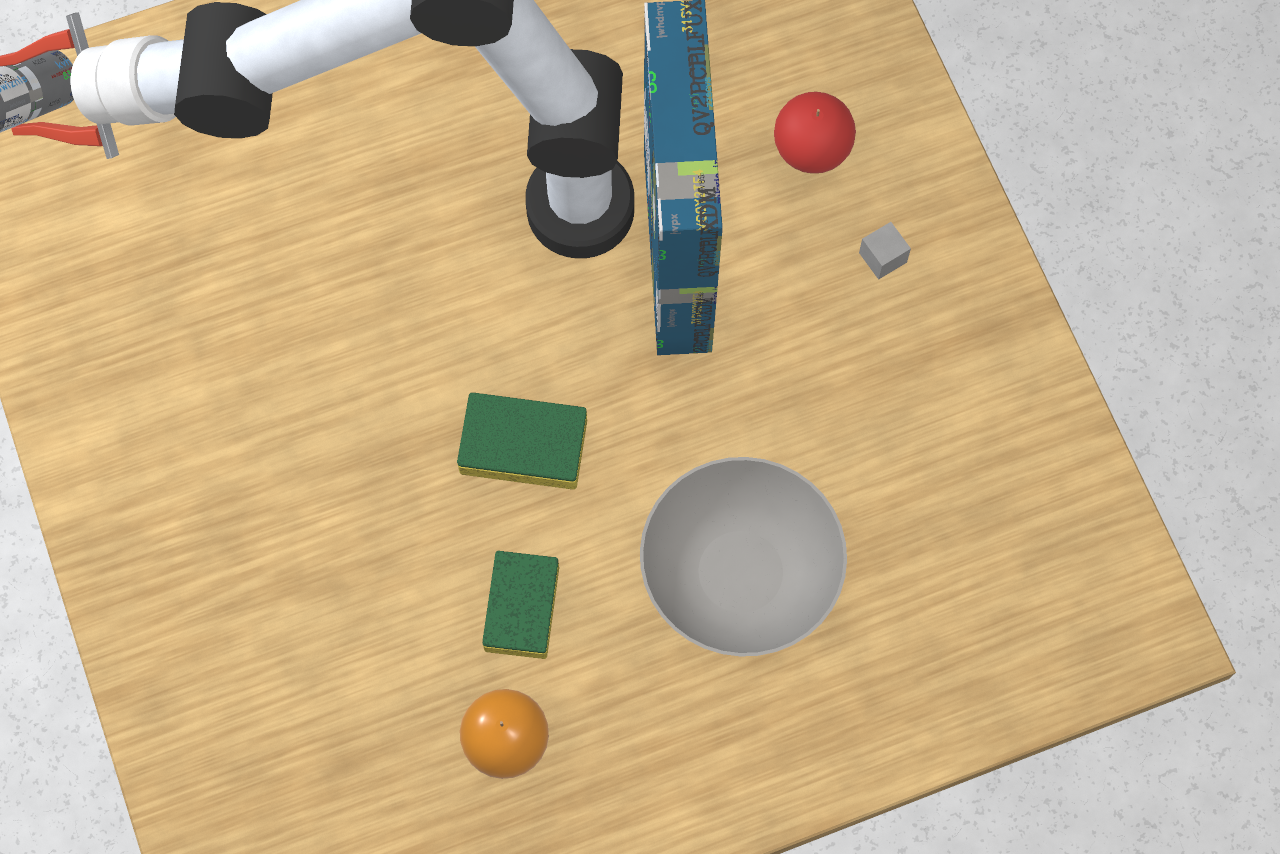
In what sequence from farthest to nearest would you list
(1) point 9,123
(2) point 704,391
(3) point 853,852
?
(3) point 853,852
(2) point 704,391
(1) point 9,123

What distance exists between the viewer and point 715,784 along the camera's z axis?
194.3 centimetres

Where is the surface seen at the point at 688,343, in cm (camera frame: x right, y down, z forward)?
(4.4, -7.5, 204.8)

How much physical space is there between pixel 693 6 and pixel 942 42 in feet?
3.874

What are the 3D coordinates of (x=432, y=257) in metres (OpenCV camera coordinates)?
(-0.193, -0.157, 2.105)

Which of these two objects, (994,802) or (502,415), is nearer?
(502,415)

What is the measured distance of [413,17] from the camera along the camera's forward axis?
1709mm

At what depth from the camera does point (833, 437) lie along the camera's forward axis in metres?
2.046

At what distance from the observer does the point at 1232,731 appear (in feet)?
8.823

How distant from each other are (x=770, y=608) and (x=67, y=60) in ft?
2.567

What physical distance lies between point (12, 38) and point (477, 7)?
1.498m

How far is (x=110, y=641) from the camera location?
1984 millimetres

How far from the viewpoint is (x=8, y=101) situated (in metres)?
1.924

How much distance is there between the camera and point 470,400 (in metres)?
2.026

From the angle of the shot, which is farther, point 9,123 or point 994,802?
point 994,802

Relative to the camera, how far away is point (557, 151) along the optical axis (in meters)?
1.911

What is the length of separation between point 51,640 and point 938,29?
1379 millimetres
